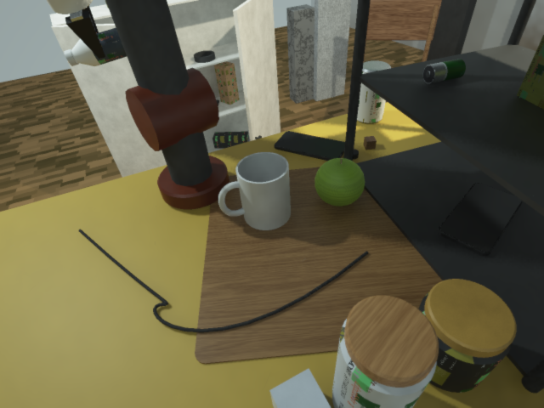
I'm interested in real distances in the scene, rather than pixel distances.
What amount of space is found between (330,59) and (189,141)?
8.221 feet

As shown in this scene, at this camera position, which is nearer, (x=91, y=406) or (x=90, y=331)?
(x=91, y=406)

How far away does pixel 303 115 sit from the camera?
8.968ft

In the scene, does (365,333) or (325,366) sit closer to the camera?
(365,333)

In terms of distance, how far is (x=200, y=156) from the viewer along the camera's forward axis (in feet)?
1.825

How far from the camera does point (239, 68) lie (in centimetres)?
182.9

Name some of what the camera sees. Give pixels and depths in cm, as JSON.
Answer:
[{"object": "bottle", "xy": [87, 55], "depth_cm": 66.8}, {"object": "jar", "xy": [384, 355], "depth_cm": 23.5}, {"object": "battery", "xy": [444, 70], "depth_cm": 46.2}]

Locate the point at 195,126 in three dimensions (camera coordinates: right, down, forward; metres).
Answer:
(-0.118, -0.120, 0.511)

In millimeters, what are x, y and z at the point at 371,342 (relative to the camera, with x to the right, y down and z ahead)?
(74, 102, 243)

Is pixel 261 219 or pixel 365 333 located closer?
pixel 365 333

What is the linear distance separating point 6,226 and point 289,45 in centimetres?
252.3

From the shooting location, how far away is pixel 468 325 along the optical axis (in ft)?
0.981

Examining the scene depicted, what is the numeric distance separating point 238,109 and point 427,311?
157.1 centimetres

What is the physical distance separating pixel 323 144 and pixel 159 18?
1.284ft

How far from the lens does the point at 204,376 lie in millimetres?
377

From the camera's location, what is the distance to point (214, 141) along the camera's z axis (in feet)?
6.297

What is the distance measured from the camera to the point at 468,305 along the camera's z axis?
0.313 meters

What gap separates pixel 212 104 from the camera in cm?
50.8
